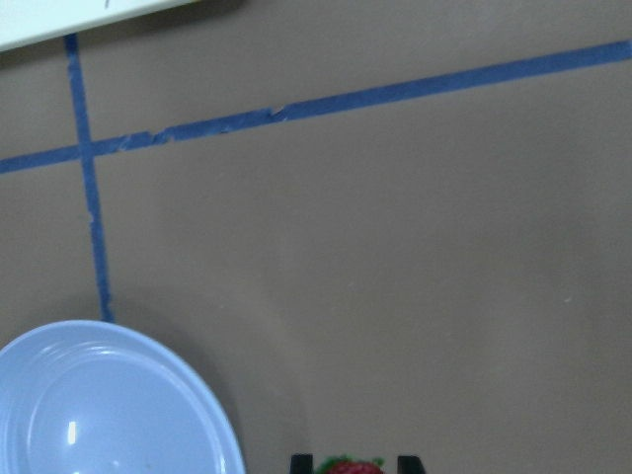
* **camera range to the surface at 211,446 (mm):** 280
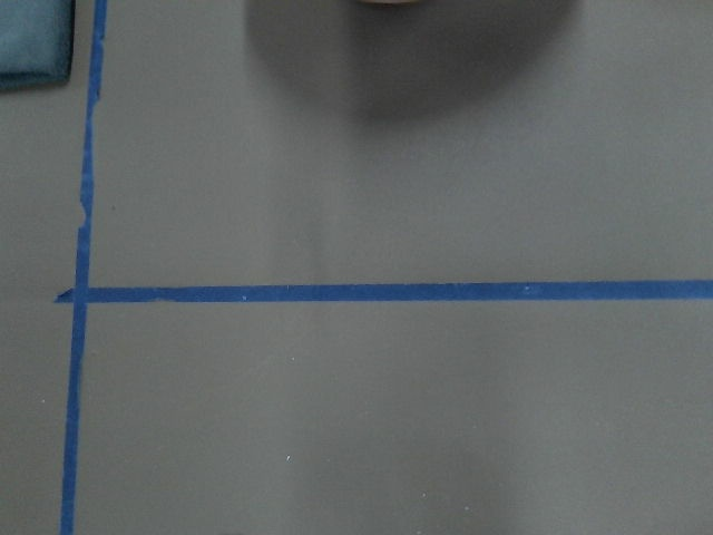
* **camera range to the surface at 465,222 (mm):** 296
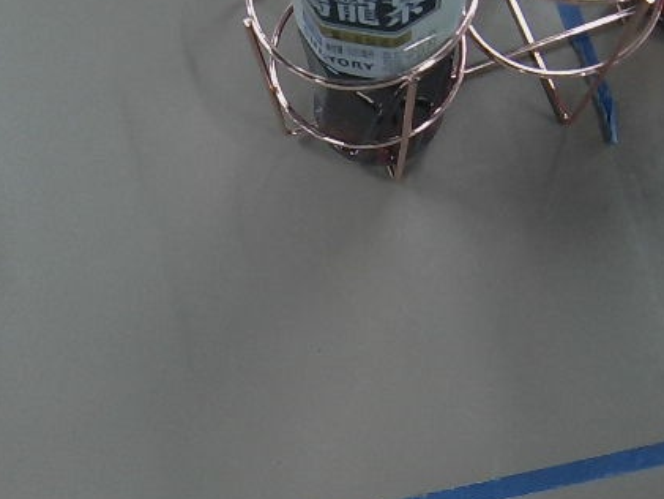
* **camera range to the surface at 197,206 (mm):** 385
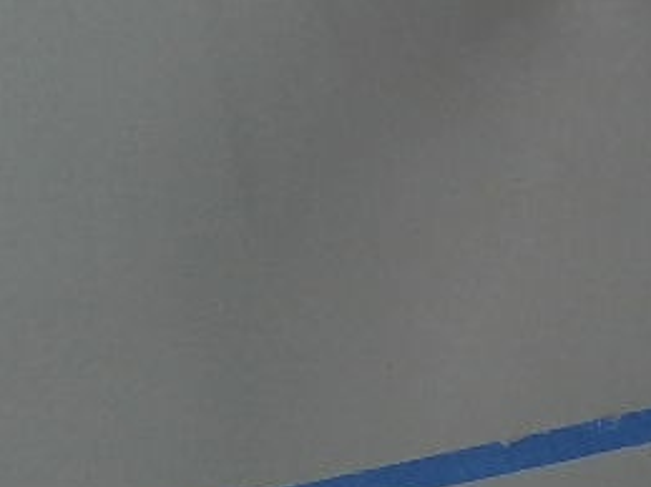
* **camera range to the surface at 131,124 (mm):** 393
